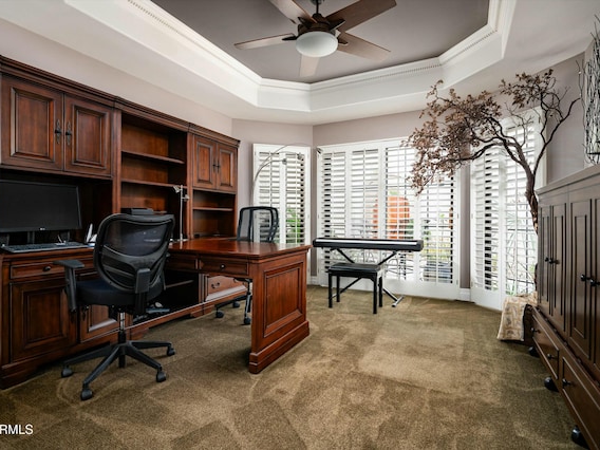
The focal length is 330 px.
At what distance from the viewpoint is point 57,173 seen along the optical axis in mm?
2654

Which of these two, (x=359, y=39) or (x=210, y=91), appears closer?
(x=359, y=39)

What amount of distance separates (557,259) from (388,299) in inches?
111

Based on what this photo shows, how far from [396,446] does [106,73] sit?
4083mm

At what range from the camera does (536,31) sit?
2818 mm

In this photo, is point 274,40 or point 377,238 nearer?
point 274,40

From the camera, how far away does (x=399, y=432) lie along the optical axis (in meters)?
1.71

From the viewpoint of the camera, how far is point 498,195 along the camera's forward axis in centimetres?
402

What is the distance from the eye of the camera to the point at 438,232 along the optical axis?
468cm

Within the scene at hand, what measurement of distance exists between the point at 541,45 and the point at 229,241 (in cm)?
352

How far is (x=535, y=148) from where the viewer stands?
362 centimetres

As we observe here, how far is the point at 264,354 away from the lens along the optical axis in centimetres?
241

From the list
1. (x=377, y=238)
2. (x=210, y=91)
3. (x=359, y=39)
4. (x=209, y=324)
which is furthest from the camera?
(x=377, y=238)

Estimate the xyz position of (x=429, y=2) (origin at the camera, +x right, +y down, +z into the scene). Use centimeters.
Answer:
(117, -202, 301)

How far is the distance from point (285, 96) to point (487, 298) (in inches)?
154

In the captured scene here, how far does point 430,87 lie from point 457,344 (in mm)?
3064

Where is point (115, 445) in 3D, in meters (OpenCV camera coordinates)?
(-0.90, 1.07, 1.59)

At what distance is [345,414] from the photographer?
1.86 m

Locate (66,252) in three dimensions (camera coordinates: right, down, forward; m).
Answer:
(-1.76, 0.21, 2.46)

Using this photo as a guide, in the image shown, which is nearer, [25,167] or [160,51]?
[25,167]

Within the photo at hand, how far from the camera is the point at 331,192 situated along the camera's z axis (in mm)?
5417

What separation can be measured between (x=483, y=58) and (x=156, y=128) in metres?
3.70

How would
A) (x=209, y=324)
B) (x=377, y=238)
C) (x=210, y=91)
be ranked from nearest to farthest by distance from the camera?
(x=209, y=324) < (x=210, y=91) < (x=377, y=238)
